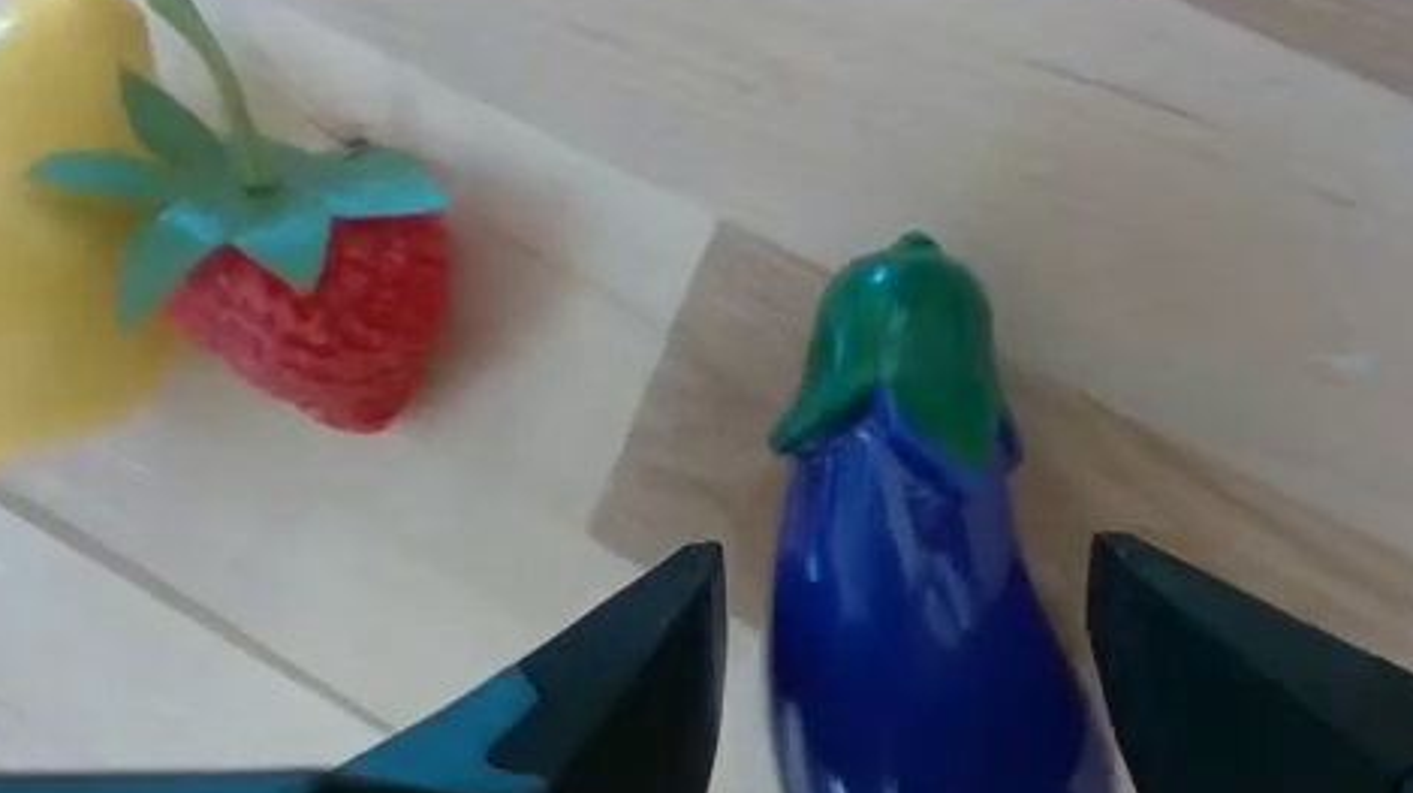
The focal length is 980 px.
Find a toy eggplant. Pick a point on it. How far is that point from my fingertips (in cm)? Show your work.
Where the fingertips would meet: at (901, 582), depth ≈ 11.0 cm
Toy eggplant: at (938, 746), depth ≈ 10.0 cm
Forward = object depth − fingertip depth = 10.0 − 11.0 = -1.0 cm
Right of the fingertips ≈ 0.3 cm
Down from the fingertips ≈ 1.5 cm
Distance = √(forward² + right² + down²) = √((-1.0)² + 0.3² + 1.5²) = 1.8 cm
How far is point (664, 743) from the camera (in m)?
0.080
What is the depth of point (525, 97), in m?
0.124
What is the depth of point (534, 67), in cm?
12.3
